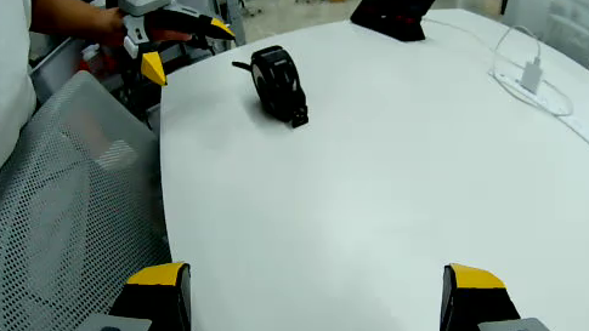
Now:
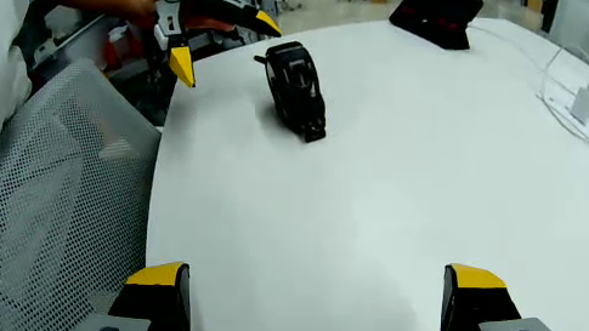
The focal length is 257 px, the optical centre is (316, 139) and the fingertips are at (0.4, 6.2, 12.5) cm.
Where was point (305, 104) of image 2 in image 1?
[289, 97]
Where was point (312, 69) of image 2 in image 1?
[293, 67]
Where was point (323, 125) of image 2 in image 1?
[306, 112]
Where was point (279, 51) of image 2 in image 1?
[264, 54]
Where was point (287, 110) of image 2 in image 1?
[274, 103]
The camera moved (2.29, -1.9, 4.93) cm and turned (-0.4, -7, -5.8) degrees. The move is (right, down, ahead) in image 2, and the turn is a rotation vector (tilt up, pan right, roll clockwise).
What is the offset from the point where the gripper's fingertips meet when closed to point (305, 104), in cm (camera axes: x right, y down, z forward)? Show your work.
Match in image 1: (289, 97)
Lens distortion: small
With the camera's turn undone = (289, 97) rotated by (0.4, 7, 5.8) degrees = (325, 94)
Parallax in x = 325 − 305 = 20 px
Pixels from centre = 325 − 316 = 9 px
Depth = (focal length × move right − pixels from centre × move ahead) ÷ parallax = (257 × 2.29 − 9 × 4.93) ÷ 20 = (588.53 − 44.37) ÷ 20 = 544.16 ÷ 20 = 27.2 cm
Right of the camera = (x − centre x) × depth ÷ focal length = (305 − 316) × 27.2 ÷ 257 = -1.2 cm
Down from the camera = (y − centre y) × depth ÷ focal length = (104 − 139) × 27.2 ÷ 257 = -3.7 cm
From the fingertips = (right, down, depth) − fingertips = (-1.2, -3.7, 27.2) − (0.4, 6.2, 12.5) = (-1.6, -9.9, 14.7) cm
Between the fingers? no
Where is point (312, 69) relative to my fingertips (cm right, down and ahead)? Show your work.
Match in image 1: (293, 67)
Lens distortion: small
With the camera's turn undone = (293, 67) rotated by (0.4, 7, 5.8) degrees = (332, 65)
Parallax in x = 332 − 312 = 20 px
Pixels from centre = 332 − 316 = 16 px
Depth = (focal length × move right − pixels from centre × move ahead) ÷ parallax = (257 × 2.29 − 16 × 4.93) ÷ 20 = (588.53 − 78.88) ÷ 20 = 509.65 ÷ 20 = 25.5 cm
Right of the camera ≈ -0.4 cm
Down from the camera ≈ -7.1 cm
From the fingertips = (right, down, depth) − fingertips = (-0.4, -7.1, 25.5) − (0.4, 6.2, 12.5) = (-0.8, -13.3, 13.0) cm
Between the fingers? no
